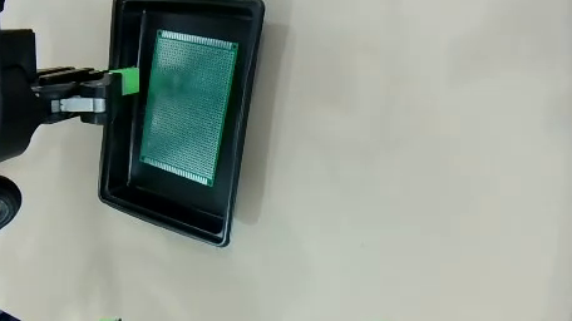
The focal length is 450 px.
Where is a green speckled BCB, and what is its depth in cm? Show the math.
Pixel: (186, 105)
Edges: (174, 173), (198, 36)
Apparent size = √((198 - 174)² + (173 - 36)²) = 139 px
Physical size ≈ 11.8 cm
Distance = focal length × physical size / apparent size = 450 × 11.8 / 139 = 38.2 cm
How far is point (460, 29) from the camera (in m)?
0.25
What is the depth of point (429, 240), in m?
0.29
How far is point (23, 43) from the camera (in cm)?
25.4
